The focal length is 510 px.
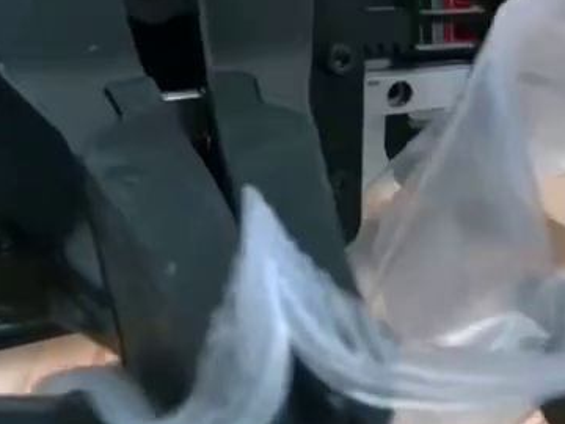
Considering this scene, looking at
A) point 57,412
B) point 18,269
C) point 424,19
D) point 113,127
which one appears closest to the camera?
point 57,412

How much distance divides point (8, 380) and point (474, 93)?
1.376 feet

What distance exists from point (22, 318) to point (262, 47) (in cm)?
6.2

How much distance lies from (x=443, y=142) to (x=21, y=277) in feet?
0.315

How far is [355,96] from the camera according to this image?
9.7cm

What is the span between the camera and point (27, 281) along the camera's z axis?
0.296 feet

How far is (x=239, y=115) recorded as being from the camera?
66 mm

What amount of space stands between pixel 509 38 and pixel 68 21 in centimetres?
9.9

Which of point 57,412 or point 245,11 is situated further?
point 245,11

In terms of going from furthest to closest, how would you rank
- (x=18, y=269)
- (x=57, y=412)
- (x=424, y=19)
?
(x=424, y=19) > (x=18, y=269) > (x=57, y=412)

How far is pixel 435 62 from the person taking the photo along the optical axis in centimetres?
12.5

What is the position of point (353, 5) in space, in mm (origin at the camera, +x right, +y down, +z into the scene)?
(13, -38, 90)

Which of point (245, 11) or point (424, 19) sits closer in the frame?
point (245, 11)

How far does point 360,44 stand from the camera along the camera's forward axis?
93 mm

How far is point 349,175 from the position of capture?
0.103 m

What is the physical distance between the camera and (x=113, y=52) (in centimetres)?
7.2

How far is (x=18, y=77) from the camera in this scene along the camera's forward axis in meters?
0.068

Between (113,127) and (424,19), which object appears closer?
(113,127)

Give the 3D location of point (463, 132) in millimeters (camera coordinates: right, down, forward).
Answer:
(46, -20, 124)

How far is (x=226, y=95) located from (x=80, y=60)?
0.067ft

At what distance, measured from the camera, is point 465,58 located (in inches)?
4.92

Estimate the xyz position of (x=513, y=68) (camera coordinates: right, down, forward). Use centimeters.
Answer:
(5.9, -3.6, 12.1)
